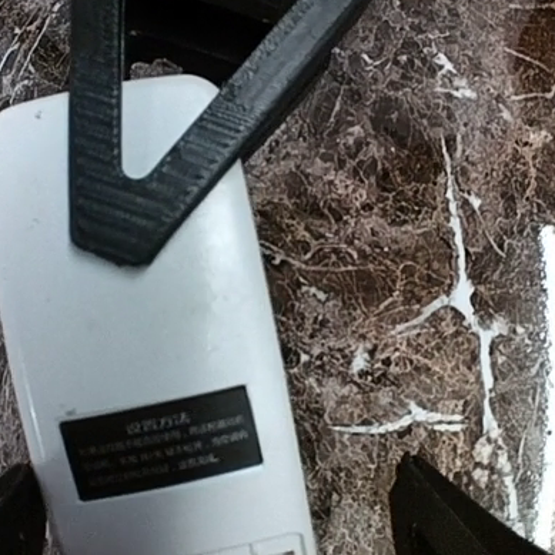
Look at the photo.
Query: Report fingertip-to-black label at 186,440 range.
Result: approx. 1.7 cm
